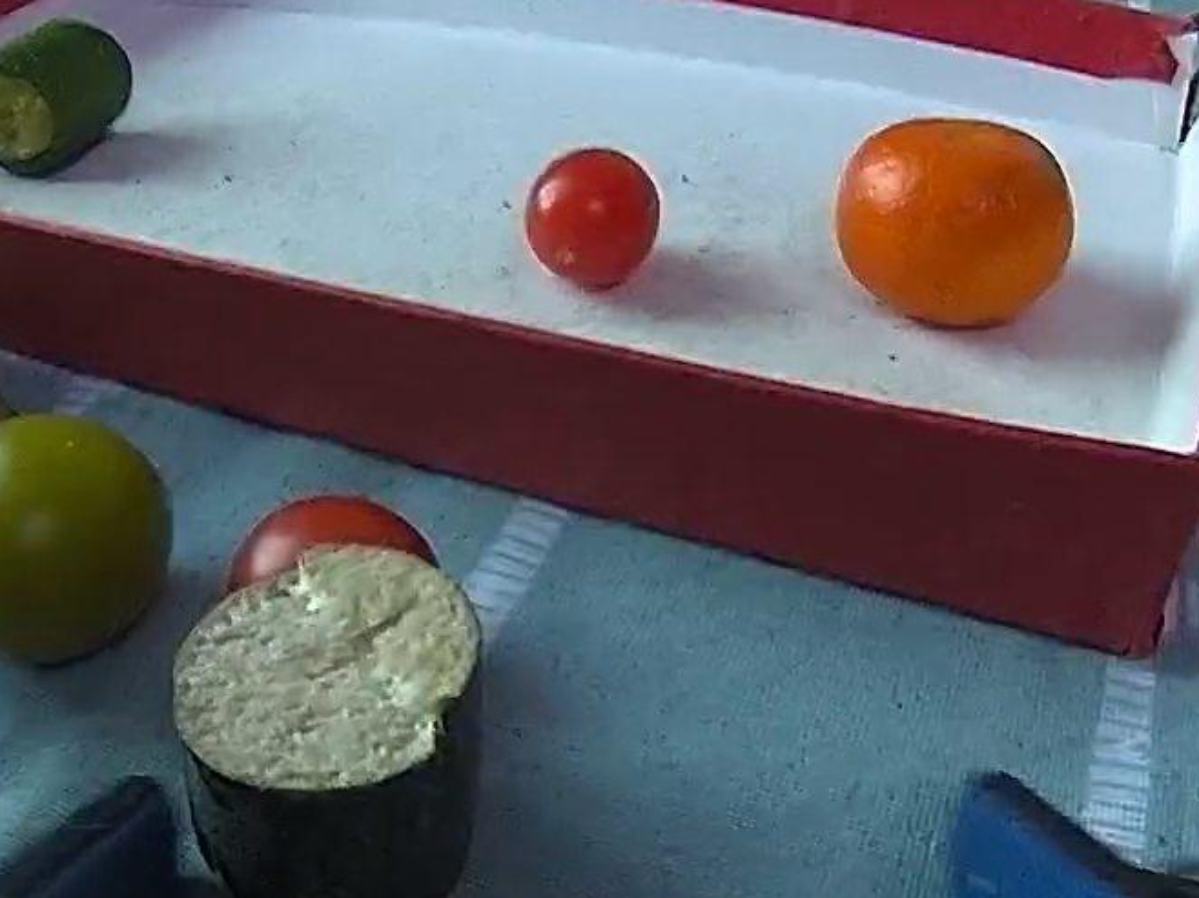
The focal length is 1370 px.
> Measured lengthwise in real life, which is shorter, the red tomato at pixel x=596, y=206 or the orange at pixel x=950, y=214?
red tomato
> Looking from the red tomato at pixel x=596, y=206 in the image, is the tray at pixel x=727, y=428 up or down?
down
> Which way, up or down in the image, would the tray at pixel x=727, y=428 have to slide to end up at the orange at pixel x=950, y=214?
up
